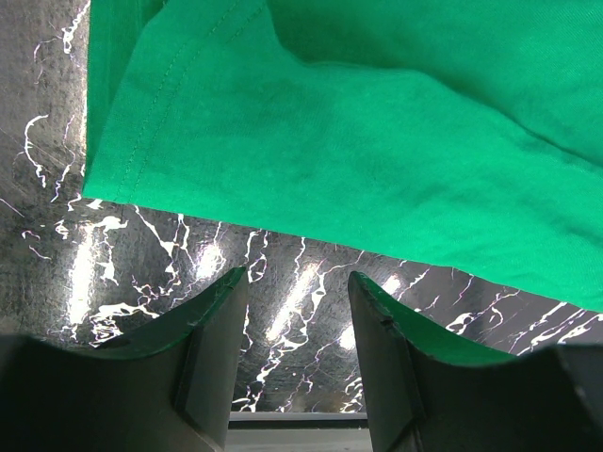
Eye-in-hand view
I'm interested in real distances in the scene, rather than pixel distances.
Q: For the log: distance between the spot at pixel column 361, row 37 and the spot at pixel column 418, row 367? A rough figure will do.
A: 137 millimeters
Q: For the log: distance between the spot at pixel column 218, row 304 and the spot at pixel column 288, row 207? A rough figure will do.
A: 105 millimeters
Q: For the log: distance between the spot at pixel column 421, row 308 and the spot at pixel column 465, row 213? A rough figure will do.
A: 123 millimeters
Q: From the camera, how far is the spot at pixel column 418, row 367? A rough figure will do.
A: 63 millimeters
Q: How much more distant from the viewpoint is the spot at pixel column 421, row 308 than the spot at pixel column 465, row 213? A rough figure will do.
A: 95 millimeters
Q: How far is the spot at pixel column 218, row 304 from where the picture was taken? A rough figure will do.
A: 100 millimeters
Q: How far away from the viewer does the spot at pixel column 361, row 37 sit? A rough figure will do.
A: 152 millimeters
Q: Along the viewing direction, how far away is the spot at pixel column 288, row 207? A rough figure will do.
A: 199 millimeters
